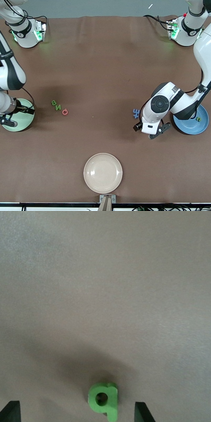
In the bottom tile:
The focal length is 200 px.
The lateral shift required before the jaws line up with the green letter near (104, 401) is 22mm right.
